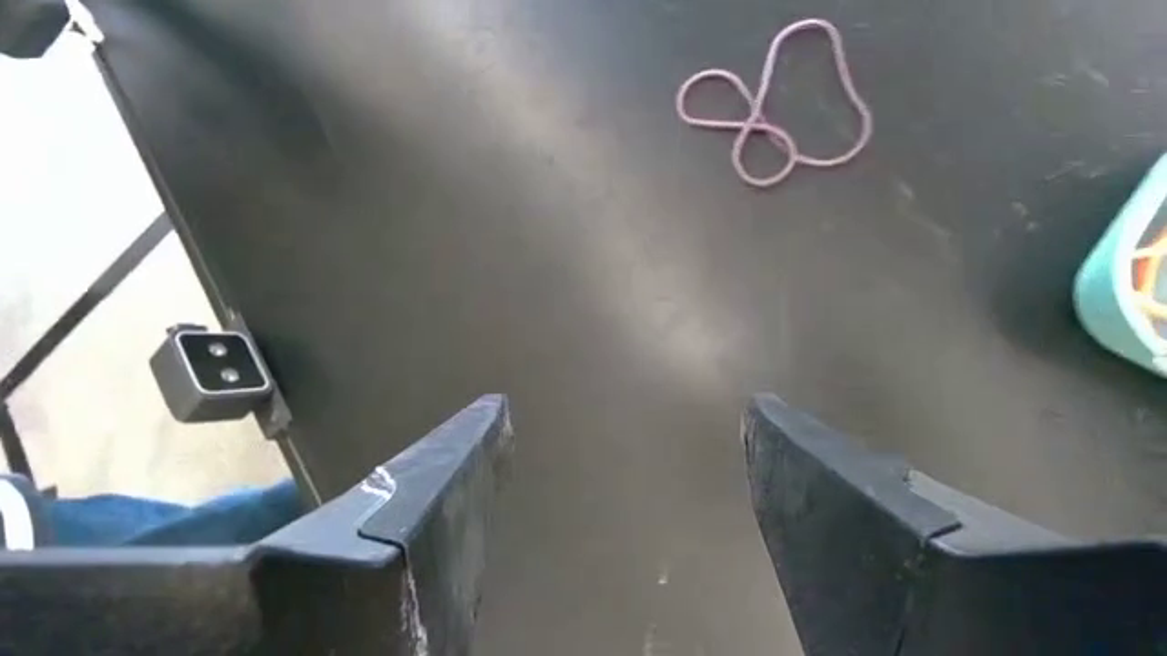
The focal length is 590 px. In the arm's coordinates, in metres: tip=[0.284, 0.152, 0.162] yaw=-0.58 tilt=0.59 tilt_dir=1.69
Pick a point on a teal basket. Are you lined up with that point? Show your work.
Teal basket: pixel (1107, 307)
Spot straight below the gripper: (758, 398)
Error right in the picture ≈ 0.116 m
Error up in the picture ≈ 0.032 m
Picture right, in the arm's axes = (cos(yaw), sin(yaw)) = (cos(-0.58), sin(-0.58)) = (0.836, -0.548)
Picture up, in the arm's axes = (-sin(yaw), cos(yaw)) = (0.548, 0.836)
Move = error right × picture right + error up × picture up = 0.116 × (0.836, -0.548) + 0.032 × (0.548, 0.836) = (0.115, -0.037) m
Target = tip + move = (0.284, 0.152) + (0.115, -0.037) = (0.399, 0.115) m
Length of the move = √(0.115² + (-0.037)²) = 0.121 m
Lined up (within 0.02 m)? 0.121 ≥ 0.02, so no
